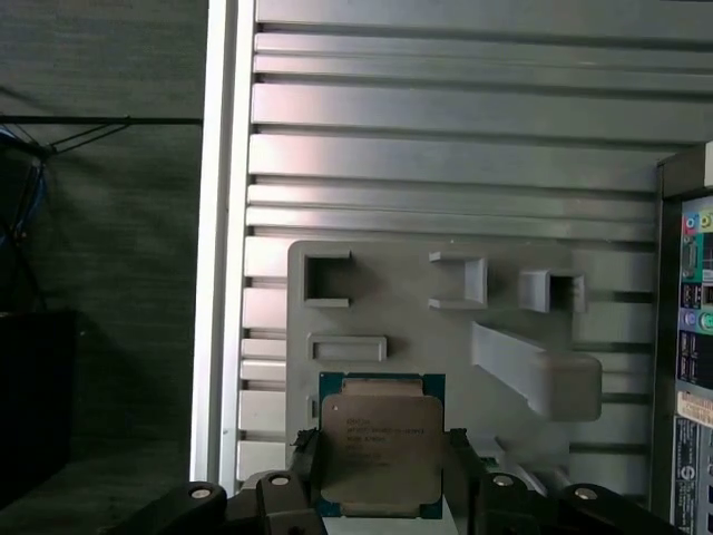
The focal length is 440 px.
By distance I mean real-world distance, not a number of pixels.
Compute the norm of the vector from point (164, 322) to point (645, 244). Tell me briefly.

Around 1112 mm.

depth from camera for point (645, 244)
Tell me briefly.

Roughly 343 mm.

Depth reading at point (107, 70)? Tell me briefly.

1184 mm or so.

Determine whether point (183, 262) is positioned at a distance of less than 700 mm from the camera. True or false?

false

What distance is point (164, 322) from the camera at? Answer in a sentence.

I'd say 1167 mm.

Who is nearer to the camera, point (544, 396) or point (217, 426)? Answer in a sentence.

Point (544, 396) is nearer.

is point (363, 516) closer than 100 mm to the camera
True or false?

false

